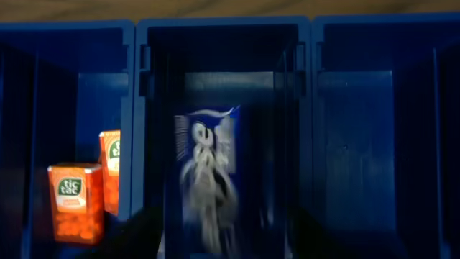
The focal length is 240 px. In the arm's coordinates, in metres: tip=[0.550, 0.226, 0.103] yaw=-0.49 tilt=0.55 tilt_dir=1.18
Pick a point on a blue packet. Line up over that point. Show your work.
Blue packet: pixel (207, 180)
Where the gripper would land: (234, 182)
Gap right in the picture ≈ -0.017 m
Gap up in the picture ≈ 0.001 m
Picture right, in the arm's axes = (cos(yaw), sin(yaw)) = (cos(-0.49), sin(-0.49)) = (0.882, -0.471)
Picture up, in the arm's axes = (-sin(yaw), cos(yaw)) = (0.471, 0.882)
Move = gap right × picture right + gap up × picture up = -0.017 × (0.882, -0.471) + 0.001 × (0.471, 0.882) = (-0.015, 0.009) m
Target = tip + move = (0.550, 0.226) + (-0.015, 0.009) = (0.535, 0.235) m
Distance to move = √((-0.015)² + 0.009²) = 0.017 m
Lined up already (within 0.02 m)? 0.017 < 0.02, so yes
